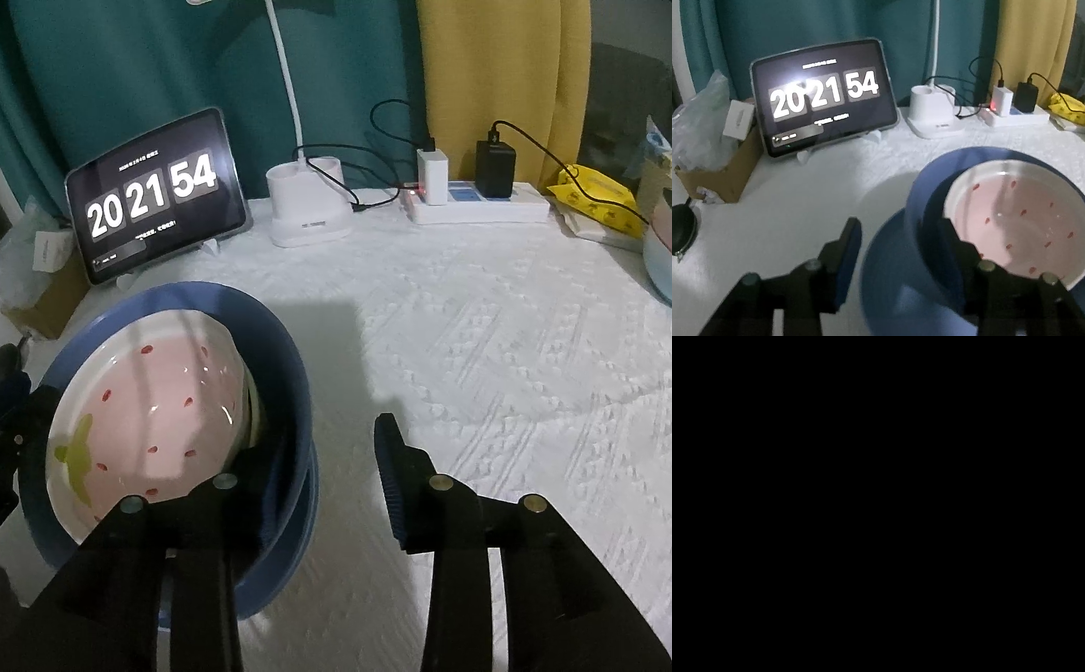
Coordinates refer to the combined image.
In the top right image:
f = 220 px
Q1. Please determine how far apart the blue plate near (899, 325) and the cardboard box near (721, 168) are.
A1. 28.7 cm.

Q2. Compute the depth of the blue plate near (899, 325) in camera coordinates.
A2. 13.9 cm.

Q3. Estimate the distance that separates the blue bowl near (924, 211) and the pink strawberry-patterned bowl near (1016, 221).
A3. 9.6 cm.

Q4. Range to the blue bowl near (924, 211)?
A4. 14.9 cm.

Q5. what is distance of the cardboard box near (721, 168) to the camera
A5. 24.8 cm.

Q6. i need the depth for the pink strawberry-patterned bowl near (1016, 221)
A6. 16.5 cm.

